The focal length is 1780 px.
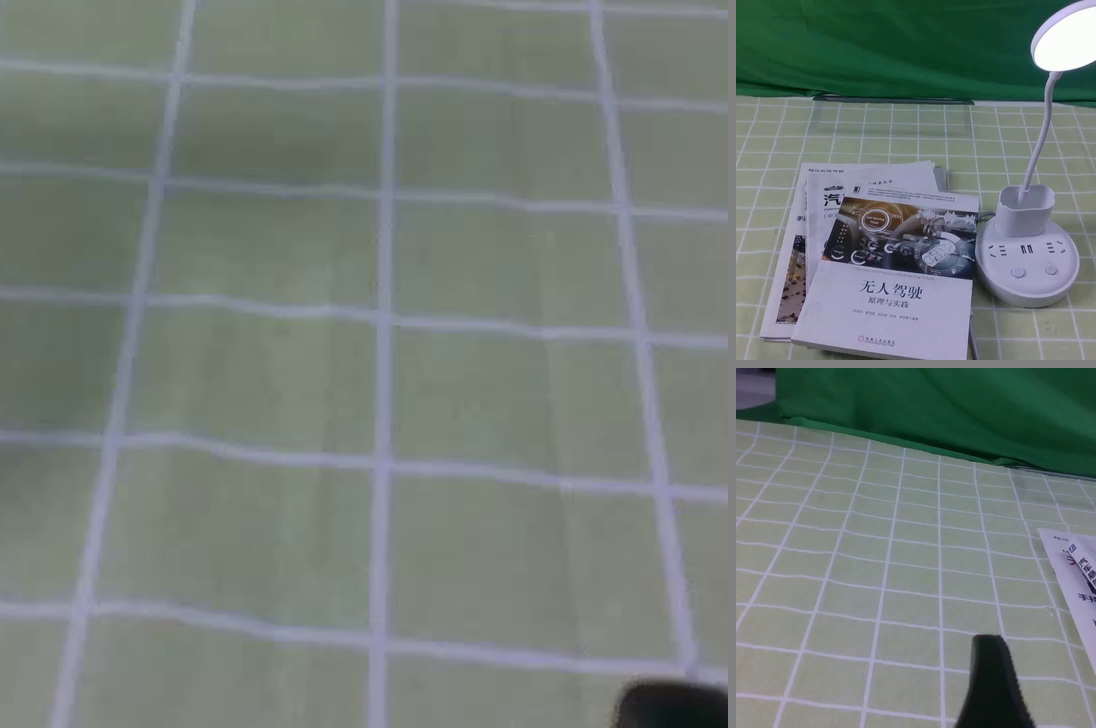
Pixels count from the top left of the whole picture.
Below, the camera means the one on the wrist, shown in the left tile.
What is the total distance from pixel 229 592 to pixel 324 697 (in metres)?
0.025

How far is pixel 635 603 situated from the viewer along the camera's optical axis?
305 millimetres

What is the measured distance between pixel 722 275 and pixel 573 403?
0.172 feet

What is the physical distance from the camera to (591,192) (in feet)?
1.267

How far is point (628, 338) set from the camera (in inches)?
13.88

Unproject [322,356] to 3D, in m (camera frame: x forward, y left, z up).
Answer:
(0.338, 0.008, 0.001)

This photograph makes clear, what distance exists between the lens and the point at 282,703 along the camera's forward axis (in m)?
0.280

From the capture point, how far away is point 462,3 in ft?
1.434

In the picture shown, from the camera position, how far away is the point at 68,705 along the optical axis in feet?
0.900

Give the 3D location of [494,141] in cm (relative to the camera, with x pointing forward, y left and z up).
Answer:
(39.5, -2.8, 4.9)

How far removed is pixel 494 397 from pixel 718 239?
2.81 inches

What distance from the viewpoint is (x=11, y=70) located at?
39.8 centimetres

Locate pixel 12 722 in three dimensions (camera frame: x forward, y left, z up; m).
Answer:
(0.271, 0.054, -0.055)

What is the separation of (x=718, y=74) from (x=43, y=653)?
0.738ft

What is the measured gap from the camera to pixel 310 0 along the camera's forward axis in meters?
0.431

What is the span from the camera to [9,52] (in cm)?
40.3

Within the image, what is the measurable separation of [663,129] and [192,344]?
0.129 metres

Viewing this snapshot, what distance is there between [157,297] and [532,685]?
10.8cm
